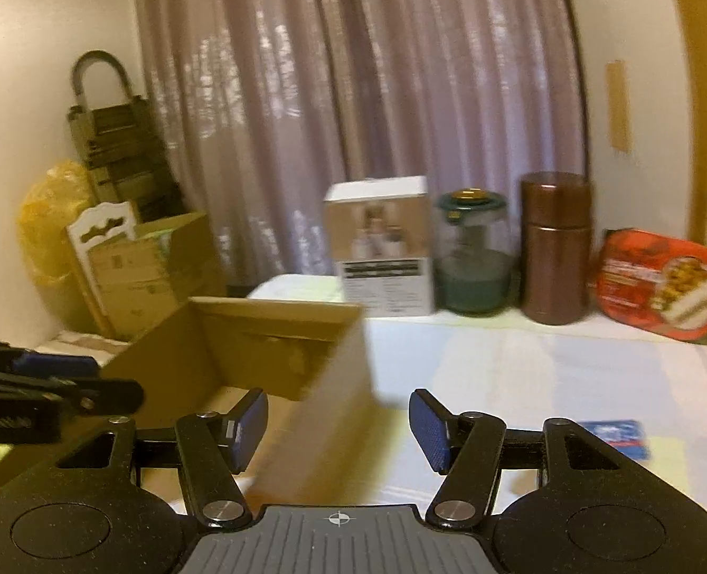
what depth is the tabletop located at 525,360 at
0.44 metres
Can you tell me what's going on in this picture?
A black gripper faces a cloth-covered table holding an open cardboard box, a clear container, a brown cylinder and some packages, with curtains behind.
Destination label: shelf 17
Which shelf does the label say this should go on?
It should go on shelf 17.
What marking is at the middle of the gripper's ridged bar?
A small circle with a cross
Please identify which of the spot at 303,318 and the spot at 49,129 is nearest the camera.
The spot at 303,318
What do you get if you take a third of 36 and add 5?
Seventeen
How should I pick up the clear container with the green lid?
Grip it gently around its body and keep it upright, rather than lifting it by the lid.
